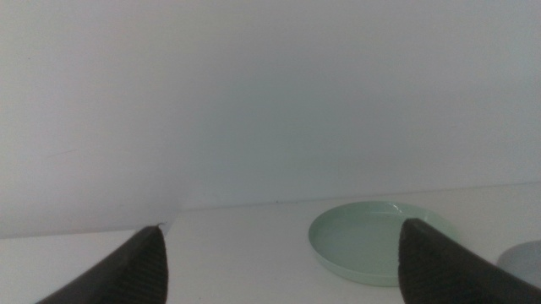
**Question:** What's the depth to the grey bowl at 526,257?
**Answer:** It's about 44.6 centimetres away.

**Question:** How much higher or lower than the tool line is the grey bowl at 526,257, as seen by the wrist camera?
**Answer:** Move 20.2 centimetres down.

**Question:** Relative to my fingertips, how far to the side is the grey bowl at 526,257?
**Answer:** Roughly 29.4 centimetres to the right for the grey bowl at 526,257.

